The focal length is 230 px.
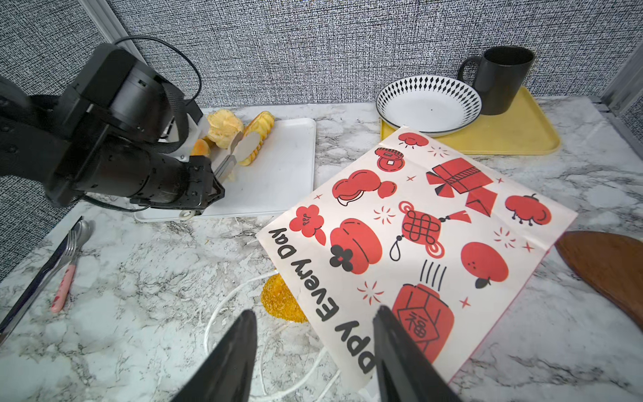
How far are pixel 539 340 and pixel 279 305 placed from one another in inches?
12.12

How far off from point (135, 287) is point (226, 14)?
60.9 cm

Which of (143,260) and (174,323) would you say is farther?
(143,260)

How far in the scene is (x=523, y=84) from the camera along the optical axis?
52.8cm

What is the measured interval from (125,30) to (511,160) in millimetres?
1022

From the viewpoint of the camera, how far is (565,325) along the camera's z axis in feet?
0.864

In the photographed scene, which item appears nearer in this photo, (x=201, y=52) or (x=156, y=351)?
(x=156, y=351)

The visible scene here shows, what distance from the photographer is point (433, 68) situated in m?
0.551

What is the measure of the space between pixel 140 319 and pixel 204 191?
0.233 m

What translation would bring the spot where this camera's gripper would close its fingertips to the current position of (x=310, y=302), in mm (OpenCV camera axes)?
(-4, 44, 120)

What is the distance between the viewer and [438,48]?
52.0cm

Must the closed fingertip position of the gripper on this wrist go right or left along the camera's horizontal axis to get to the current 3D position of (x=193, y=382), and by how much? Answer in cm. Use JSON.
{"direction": "left", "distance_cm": 3.4}

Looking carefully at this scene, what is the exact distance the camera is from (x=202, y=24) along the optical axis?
59.9 centimetres

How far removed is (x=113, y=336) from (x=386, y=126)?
0.621 m

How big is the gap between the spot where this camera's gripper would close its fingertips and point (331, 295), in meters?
0.129

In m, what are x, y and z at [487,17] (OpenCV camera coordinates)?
(0.360, -0.342, 0.461)

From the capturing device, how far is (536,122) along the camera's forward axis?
458 mm

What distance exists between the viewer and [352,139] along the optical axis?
53.3 cm

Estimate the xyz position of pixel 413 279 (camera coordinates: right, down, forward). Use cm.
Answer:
(9.6, 7.4, 21.4)

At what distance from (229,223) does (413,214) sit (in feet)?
1.112

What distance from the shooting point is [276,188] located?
1.569 ft

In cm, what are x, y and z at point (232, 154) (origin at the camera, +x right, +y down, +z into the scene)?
(-18.9, -8.9, 52.8)

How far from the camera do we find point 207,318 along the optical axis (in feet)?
1.114

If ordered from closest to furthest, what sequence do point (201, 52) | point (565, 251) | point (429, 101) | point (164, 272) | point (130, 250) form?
point (565, 251) → point (164, 272) → point (130, 250) → point (429, 101) → point (201, 52)

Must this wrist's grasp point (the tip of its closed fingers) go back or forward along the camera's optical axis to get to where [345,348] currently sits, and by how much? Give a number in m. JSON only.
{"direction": "forward", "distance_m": 0.094}

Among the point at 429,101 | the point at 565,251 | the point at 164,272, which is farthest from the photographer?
the point at 429,101

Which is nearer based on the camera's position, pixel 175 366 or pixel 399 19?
pixel 175 366
